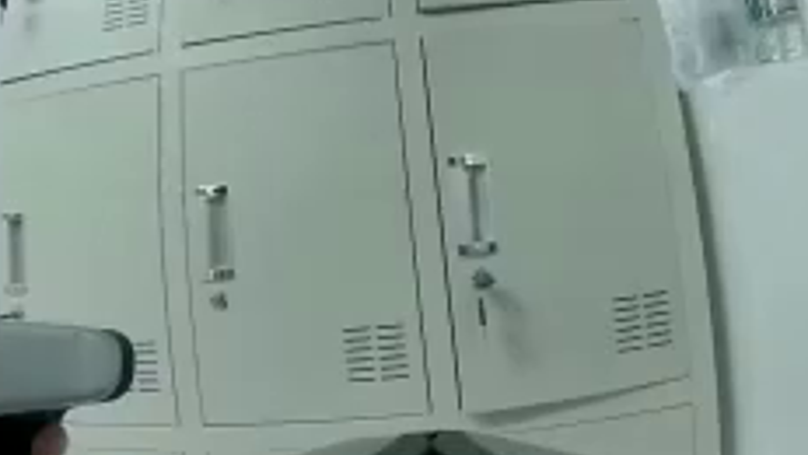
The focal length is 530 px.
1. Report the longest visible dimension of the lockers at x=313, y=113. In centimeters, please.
About 40.8 centimeters
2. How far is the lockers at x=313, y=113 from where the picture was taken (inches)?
About 22.9 inches
